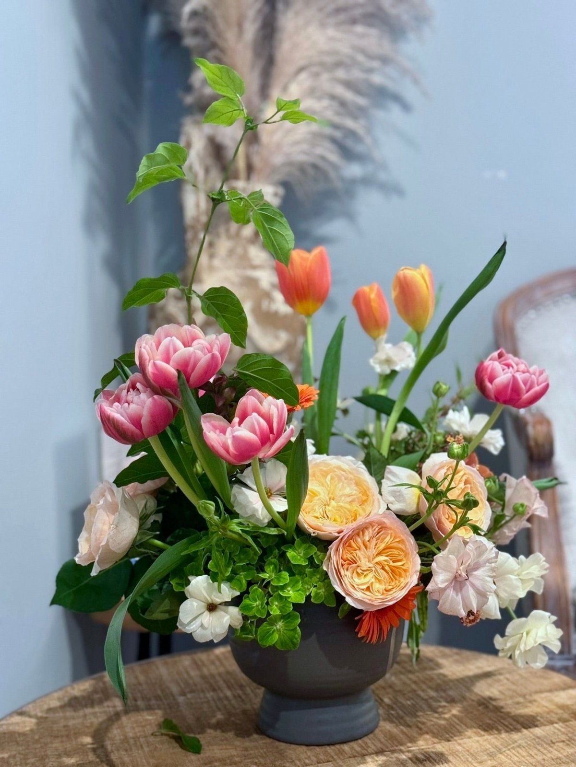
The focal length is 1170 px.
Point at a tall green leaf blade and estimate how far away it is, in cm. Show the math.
Pixel: (330, 389)
Endpoints: (320, 453), (343, 317)
Size in the image = sqrt((343 - 320)^2 + (453 - 317)^2) = 138 px
True size: about 13.5 cm
Distance = focal length * true size / size in the image = 1170 * 13.5 / 138 = 114.5 cm
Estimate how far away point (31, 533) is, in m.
1.42
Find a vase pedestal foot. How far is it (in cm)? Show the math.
Pixel: (318, 719)
Endpoints: (258, 720), (378, 717)
Size in the image = sqrt((378 - 258)^2 + (720 - 717)^2) = 120 px
True size: about 11.2 cm
Distance = focal length * true size / size in the image = 1170 * 11.2 / 120 = 109.2 cm
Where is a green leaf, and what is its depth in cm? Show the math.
Pixel: (122, 608)
Endpoints: (108, 676), (185, 538)
Size in the image = sqrt((185 - 108)^2 + (676 - 538)^2) = 158 px
True size: about 13.2 cm
Distance = focal length * true size / size in the image = 1170 * 13.2 / 158 = 97.7 cm
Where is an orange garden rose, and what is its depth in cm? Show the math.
Pixel: (374, 562)
Endpoints: (345, 598), (404, 524)
Size in the image = sqrt((404 - 345)^2 + (598 - 524)^2) = 95 px
True size: about 8.1 cm
Distance = focal length * true size / size in the image = 1170 * 8.1 / 95 = 99.8 cm
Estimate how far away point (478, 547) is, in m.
0.99
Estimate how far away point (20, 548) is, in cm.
137.6
